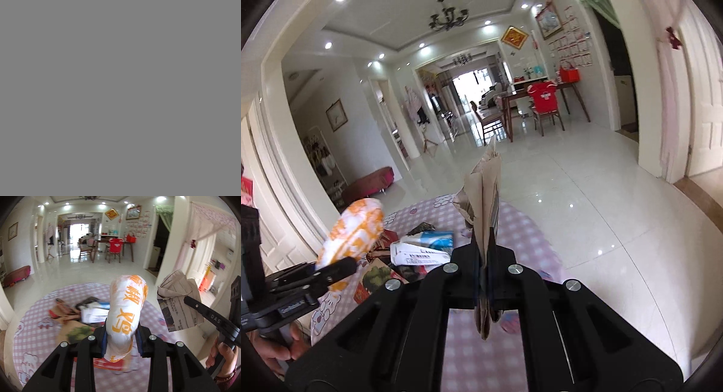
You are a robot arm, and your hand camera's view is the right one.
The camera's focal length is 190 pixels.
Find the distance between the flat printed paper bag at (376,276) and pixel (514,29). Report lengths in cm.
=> 483.2 cm
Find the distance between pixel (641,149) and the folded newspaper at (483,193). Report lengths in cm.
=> 182.4 cm
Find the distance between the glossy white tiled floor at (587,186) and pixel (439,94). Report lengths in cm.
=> 478.2 cm
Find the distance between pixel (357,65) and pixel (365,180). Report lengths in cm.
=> 207.1 cm
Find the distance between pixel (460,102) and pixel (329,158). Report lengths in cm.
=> 380.6 cm
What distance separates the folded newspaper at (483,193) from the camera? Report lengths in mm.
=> 112 mm
